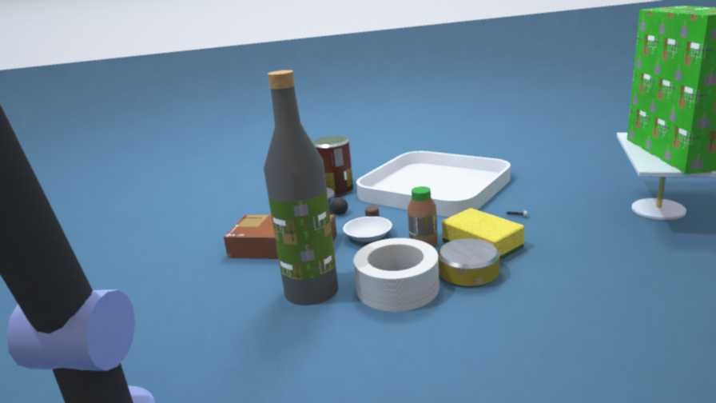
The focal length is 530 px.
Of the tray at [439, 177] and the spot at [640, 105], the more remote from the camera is the tray at [439, 177].
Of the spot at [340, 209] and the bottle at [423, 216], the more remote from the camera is the spot at [340, 209].
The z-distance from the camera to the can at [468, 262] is 70.0 centimeters.
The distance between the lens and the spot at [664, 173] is 74.7 centimeters.
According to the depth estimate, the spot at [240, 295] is 74.3 centimeters from the camera.
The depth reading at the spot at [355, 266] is 69.4 centimeters.
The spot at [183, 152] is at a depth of 150.2 centimeters.
